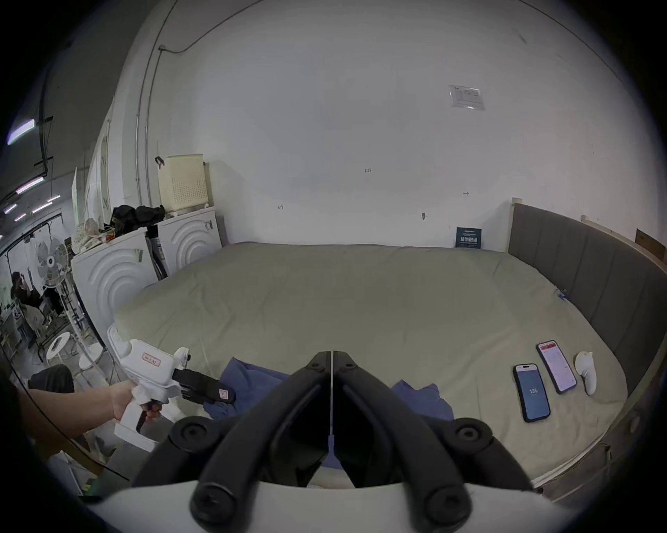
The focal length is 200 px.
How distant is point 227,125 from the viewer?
119.8 centimetres

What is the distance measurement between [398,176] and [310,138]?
619mm

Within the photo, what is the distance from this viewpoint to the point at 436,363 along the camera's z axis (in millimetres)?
359

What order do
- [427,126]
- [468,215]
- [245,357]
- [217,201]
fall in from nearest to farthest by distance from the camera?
[245,357]
[427,126]
[468,215]
[217,201]

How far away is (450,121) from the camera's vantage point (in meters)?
0.823

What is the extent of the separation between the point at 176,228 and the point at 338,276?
1.182m

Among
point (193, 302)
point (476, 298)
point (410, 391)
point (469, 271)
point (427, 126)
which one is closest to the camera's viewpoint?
point (410, 391)

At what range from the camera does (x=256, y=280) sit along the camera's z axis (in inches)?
31.66

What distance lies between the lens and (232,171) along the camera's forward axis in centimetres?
135.7

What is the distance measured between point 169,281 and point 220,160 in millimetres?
1109

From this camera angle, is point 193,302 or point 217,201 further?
point 217,201

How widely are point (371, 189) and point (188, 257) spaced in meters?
1.359

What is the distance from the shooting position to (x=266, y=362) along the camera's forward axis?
400 mm

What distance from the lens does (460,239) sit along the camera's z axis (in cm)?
107.9

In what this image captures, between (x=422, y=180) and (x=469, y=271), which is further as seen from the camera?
(x=422, y=180)

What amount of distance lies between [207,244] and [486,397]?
177.0 centimetres

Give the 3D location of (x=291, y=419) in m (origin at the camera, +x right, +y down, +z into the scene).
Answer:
(-0.015, 0.053, 0.055)

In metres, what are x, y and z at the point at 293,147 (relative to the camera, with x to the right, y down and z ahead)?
(-0.269, -0.802, 1.161)

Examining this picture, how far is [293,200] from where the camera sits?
4.306 feet

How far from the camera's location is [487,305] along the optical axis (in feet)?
1.634

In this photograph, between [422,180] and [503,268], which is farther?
[422,180]

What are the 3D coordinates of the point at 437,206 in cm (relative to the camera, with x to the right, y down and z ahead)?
(62.7, -36.6, 105.8)

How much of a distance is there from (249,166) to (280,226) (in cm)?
54.3
